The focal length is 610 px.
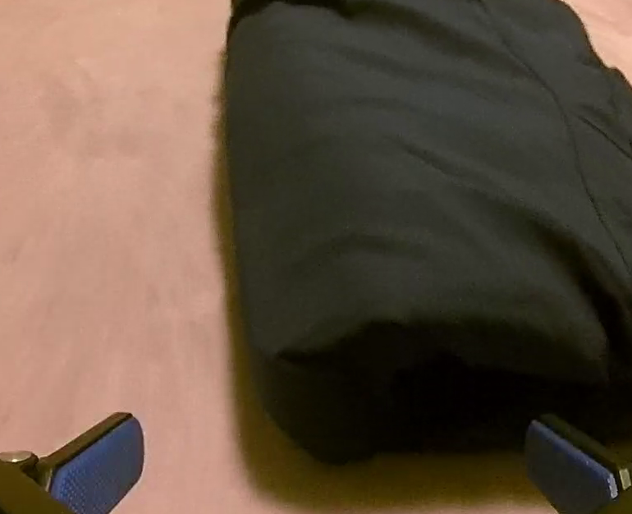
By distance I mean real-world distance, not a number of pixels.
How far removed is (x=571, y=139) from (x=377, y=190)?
4.26 inches

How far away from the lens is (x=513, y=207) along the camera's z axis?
23.7cm

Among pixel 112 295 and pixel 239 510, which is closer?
pixel 239 510

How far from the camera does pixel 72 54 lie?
0.447 metres

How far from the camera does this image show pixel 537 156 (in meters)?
0.266

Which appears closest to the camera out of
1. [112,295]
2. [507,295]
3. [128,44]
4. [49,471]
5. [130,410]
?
[49,471]

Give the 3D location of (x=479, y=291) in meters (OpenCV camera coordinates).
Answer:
(0.058, 0.012, 0.213)

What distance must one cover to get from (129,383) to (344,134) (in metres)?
0.148

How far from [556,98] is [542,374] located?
155 mm

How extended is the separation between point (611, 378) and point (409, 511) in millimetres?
102

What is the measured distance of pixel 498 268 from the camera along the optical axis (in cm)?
22.0

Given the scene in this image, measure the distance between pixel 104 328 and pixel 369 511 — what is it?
0.150m

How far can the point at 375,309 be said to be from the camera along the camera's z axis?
21.1cm

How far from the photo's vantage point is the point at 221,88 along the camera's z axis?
1.421 feet

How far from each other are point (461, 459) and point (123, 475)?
18.3 cm

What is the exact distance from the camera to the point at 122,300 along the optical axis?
0.298 metres

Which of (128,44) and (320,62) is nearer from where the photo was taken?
(320,62)

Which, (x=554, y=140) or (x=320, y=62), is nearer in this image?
(x=554, y=140)

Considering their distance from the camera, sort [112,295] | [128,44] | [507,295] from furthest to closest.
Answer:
1. [128,44]
2. [112,295]
3. [507,295]

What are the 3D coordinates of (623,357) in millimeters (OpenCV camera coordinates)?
(122, 39, 221)

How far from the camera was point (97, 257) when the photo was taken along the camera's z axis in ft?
1.029

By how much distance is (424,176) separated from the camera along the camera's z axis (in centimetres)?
25.0

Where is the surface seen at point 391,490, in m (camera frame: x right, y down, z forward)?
(0.032, 0.100, 0.250)
